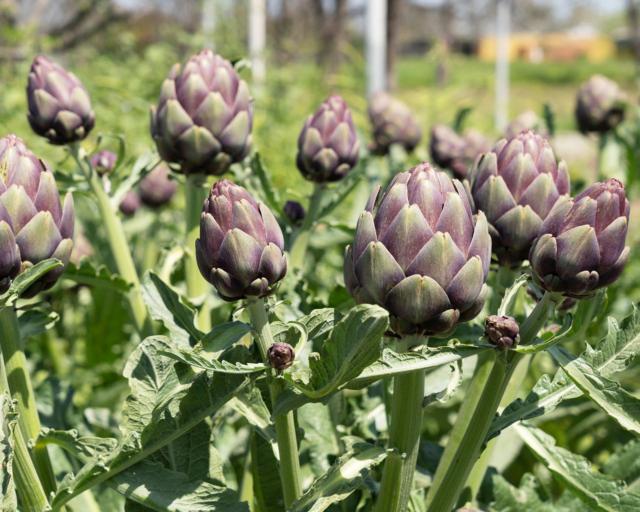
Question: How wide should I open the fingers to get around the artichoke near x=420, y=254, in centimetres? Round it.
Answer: 9 cm.

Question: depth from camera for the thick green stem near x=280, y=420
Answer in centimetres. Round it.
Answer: 70 cm.

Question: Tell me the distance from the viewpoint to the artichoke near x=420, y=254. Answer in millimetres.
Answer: 636 mm.

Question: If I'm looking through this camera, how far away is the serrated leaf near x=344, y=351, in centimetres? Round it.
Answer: 63 cm.

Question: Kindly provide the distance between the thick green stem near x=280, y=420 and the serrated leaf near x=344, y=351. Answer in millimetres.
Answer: 92 mm.

